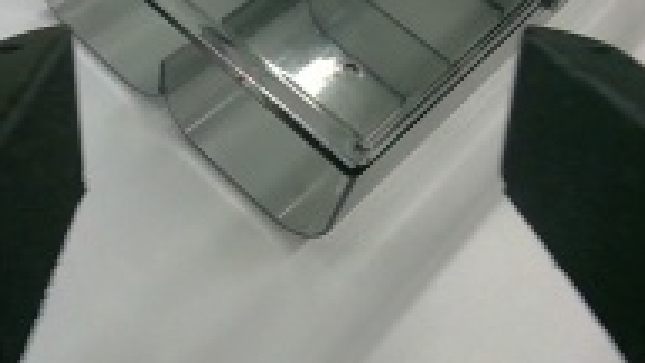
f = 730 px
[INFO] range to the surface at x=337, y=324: 19.2 centimeters
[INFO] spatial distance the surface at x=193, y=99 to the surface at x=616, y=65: 12.0 centimeters
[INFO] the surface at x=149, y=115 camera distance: 21.1 centimeters
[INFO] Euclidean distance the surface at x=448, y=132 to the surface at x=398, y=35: 3.8 centimeters
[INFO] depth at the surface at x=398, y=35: 24.3 centimeters
